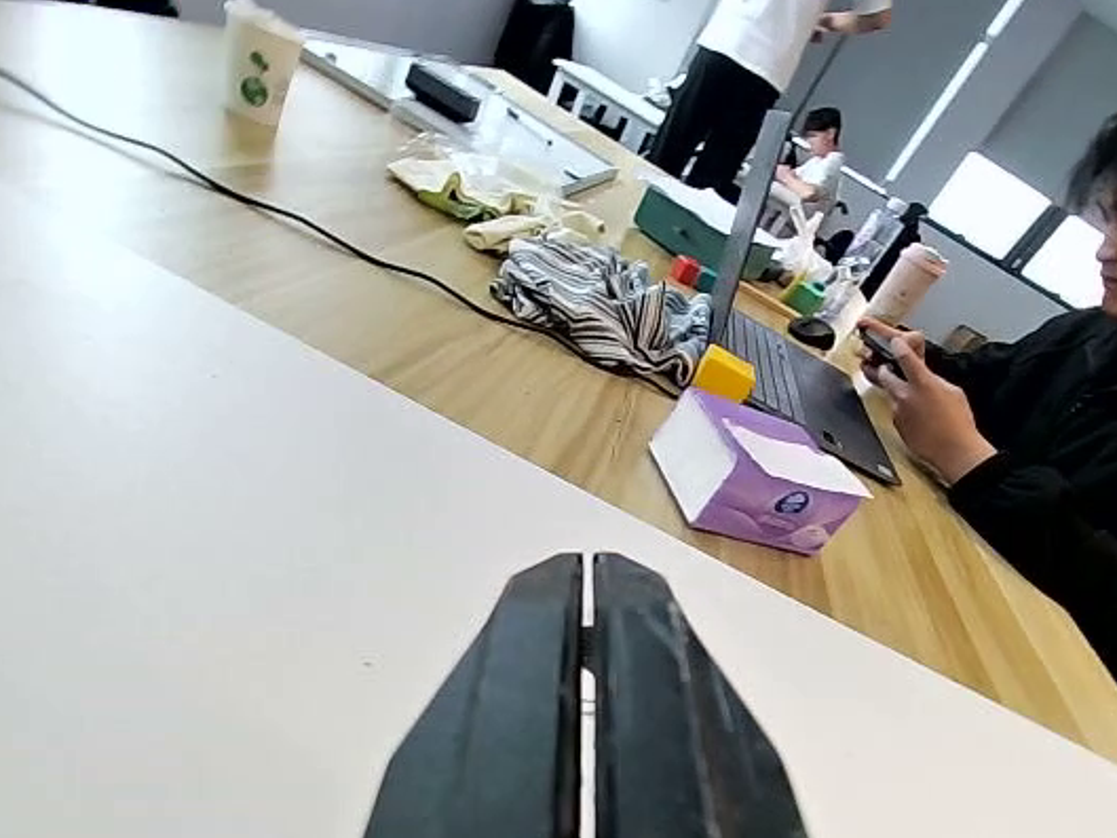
<question>Please, the length of the purple tissue box at x=748, y=473? Answer in a sentence.</question>
<answer>It's about 15.4 cm long.</answer>
<question>As seen in the photo, which lies farther from the camera: the purple tissue box at x=748, y=473 or the white paper cup at x=264, y=45? Answer in a sentence.</question>
<answer>That's the white paper cup.</answer>
